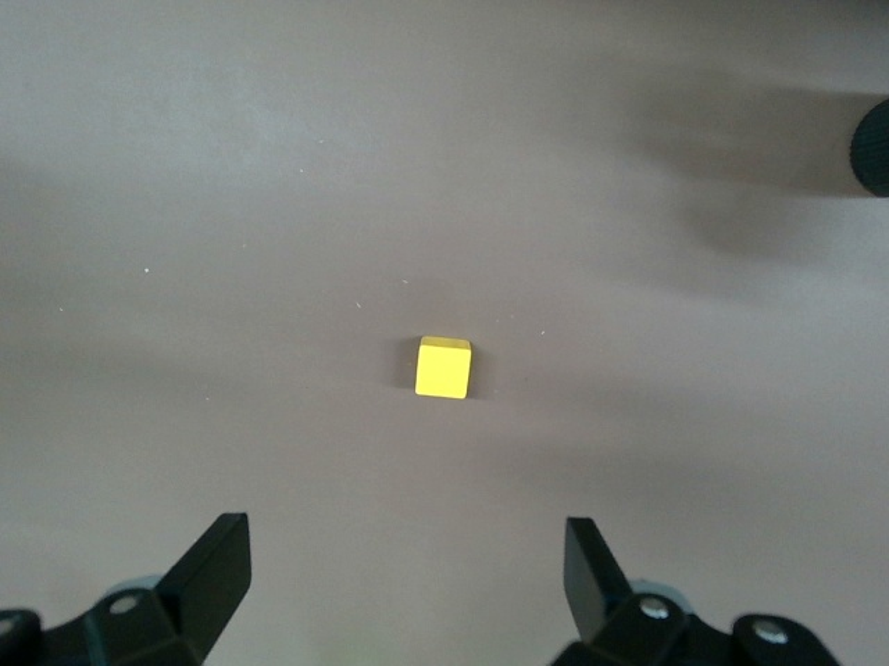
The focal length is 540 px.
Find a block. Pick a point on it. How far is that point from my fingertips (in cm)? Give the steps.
Where the fingertips would meet: pixel (412, 530), depth ~ 16.4 cm
Block: pixel (445, 369), depth ~ 51.9 cm
Ahead = object depth - fingertip depth = 51.9 - 16.4 = 35.5 cm
Right of the fingertips ~ 0.8 cm
Down from the fingertips ~ -2.6 cm
Straight-line distance = sqrt(ahead**2 + right**2 + down**2) = sqrt(35.5**2 + 0.8**2 + (-2.6)**2) = 35.6 cm
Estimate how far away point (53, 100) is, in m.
0.522
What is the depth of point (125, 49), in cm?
51.3
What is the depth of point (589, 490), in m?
0.596
